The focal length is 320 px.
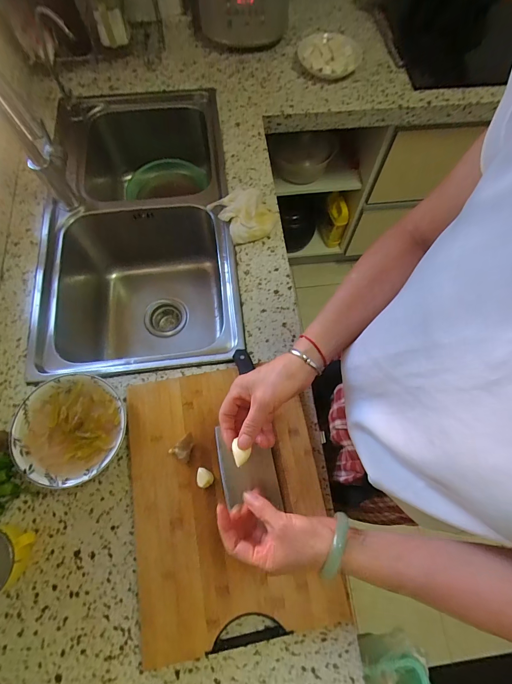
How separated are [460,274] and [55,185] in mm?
768

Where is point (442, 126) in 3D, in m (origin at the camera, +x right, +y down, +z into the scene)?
(0.546, -0.624, 0.944)

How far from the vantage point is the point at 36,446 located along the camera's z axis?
0.498 metres

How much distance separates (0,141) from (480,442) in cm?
96.2

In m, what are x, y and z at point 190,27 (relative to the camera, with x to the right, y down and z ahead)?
(-0.172, -0.824, 0.878)

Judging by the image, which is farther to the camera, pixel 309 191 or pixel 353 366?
pixel 309 191

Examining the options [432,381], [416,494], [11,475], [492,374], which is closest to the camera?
[492,374]

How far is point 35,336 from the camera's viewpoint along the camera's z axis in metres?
0.615

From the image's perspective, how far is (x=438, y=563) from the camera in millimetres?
296

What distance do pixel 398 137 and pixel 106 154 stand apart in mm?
837

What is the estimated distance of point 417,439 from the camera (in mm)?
265

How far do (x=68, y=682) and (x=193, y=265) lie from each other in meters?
0.819

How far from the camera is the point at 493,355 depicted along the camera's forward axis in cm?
19.2

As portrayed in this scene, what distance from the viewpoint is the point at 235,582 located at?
0.443 meters

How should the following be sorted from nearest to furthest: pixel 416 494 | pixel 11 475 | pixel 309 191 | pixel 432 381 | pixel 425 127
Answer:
pixel 432 381 → pixel 416 494 → pixel 11 475 → pixel 425 127 → pixel 309 191

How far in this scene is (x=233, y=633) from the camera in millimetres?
440

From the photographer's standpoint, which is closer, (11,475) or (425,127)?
(11,475)

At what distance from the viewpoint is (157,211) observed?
737 millimetres

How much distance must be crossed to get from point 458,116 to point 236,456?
3.599 feet

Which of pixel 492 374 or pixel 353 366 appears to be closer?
pixel 492 374

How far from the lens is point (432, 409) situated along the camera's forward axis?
24.2 centimetres

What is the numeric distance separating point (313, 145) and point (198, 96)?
39.5 centimetres

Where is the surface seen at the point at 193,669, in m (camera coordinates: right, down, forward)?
(-0.087, 0.459, 0.429)
